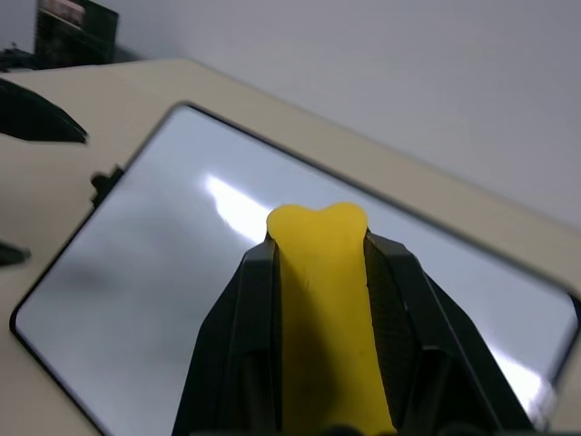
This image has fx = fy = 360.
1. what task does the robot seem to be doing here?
Probably wiping a whiteboard
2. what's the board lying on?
It's lying on a beige tabletop.
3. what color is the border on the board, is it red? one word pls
Black
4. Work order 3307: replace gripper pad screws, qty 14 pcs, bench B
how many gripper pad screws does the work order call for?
The work order calls for 14 pcs.
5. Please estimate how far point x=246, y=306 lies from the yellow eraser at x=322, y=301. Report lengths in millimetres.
28 mm.
